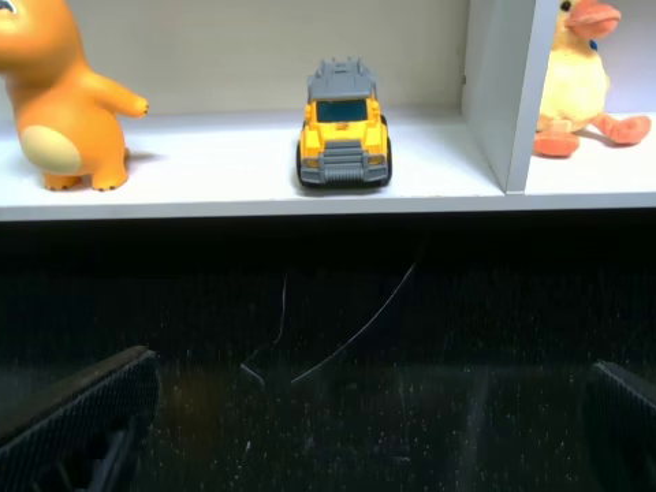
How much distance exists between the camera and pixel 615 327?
0.302 m

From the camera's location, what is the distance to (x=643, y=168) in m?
0.296

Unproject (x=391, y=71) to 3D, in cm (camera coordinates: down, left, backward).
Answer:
(-16.8, -6.2, -42.5)

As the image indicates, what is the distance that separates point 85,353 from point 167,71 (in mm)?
280

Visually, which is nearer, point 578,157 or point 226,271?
point 578,157

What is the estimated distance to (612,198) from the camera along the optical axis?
0.279 meters

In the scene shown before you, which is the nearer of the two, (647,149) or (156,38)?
(647,149)

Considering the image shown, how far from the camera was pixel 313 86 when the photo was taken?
28.8cm

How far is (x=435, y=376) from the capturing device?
0.281 metres

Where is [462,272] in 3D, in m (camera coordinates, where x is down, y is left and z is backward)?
(0.022, -0.114, -0.368)

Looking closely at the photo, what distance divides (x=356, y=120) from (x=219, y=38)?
0.727ft

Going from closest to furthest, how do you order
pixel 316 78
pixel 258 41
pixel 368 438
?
pixel 368 438 < pixel 316 78 < pixel 258 41

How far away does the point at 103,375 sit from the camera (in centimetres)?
8.6

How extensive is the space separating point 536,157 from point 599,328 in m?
0.130

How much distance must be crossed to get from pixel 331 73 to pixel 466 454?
9.73 inches

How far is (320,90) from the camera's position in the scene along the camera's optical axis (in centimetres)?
28.3

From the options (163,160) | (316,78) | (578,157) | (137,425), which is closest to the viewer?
(137,425)

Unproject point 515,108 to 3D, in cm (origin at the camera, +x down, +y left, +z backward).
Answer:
(-8.3, -11.4, -26.3)

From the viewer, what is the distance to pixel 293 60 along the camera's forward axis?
0.428 meters

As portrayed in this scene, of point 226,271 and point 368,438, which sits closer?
point 368,438

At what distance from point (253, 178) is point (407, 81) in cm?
20.0

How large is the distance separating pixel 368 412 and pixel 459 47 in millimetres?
332

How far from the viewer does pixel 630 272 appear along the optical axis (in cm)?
35.0
